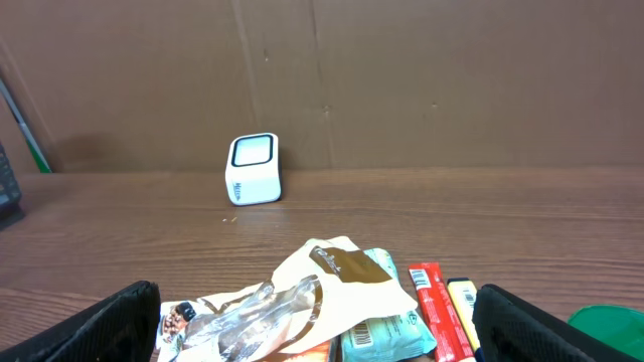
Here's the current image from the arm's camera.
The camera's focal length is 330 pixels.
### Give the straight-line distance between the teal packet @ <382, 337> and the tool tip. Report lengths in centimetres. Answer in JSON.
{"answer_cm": 20.2}

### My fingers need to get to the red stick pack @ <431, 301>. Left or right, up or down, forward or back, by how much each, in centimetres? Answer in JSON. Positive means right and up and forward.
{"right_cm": 10.7, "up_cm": -16.5, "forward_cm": 16.5}

